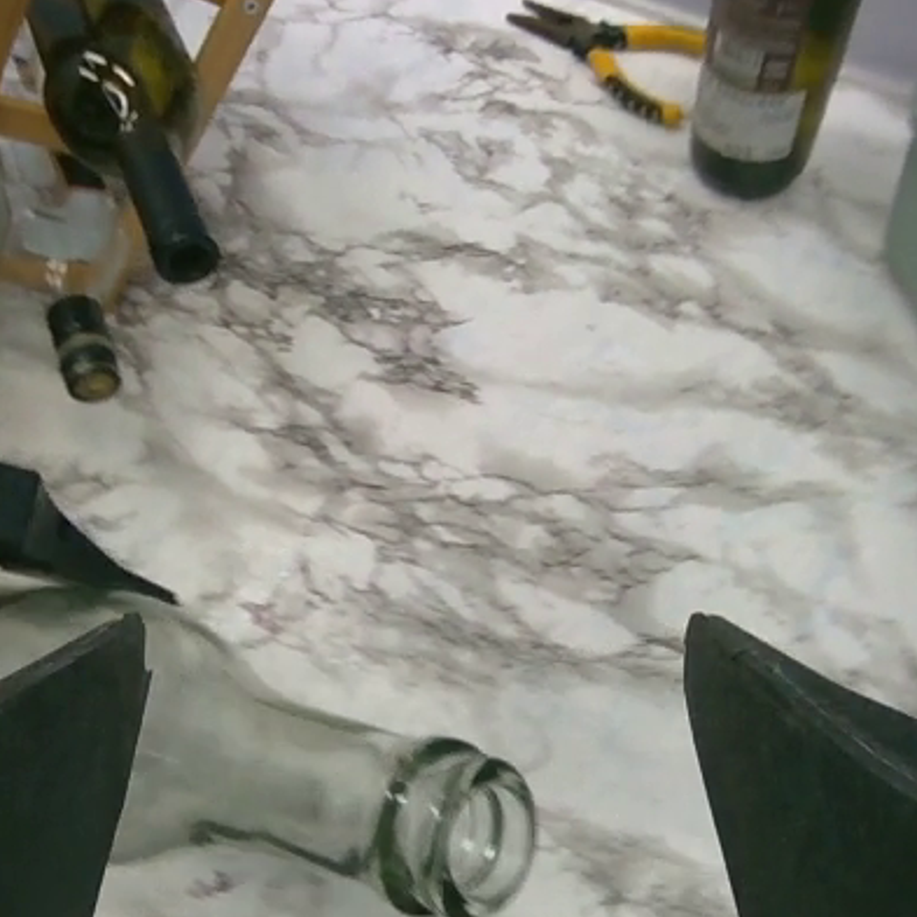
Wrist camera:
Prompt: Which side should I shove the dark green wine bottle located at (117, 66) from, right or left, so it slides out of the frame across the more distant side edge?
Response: Left

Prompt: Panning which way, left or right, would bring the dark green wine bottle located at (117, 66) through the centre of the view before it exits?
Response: Left

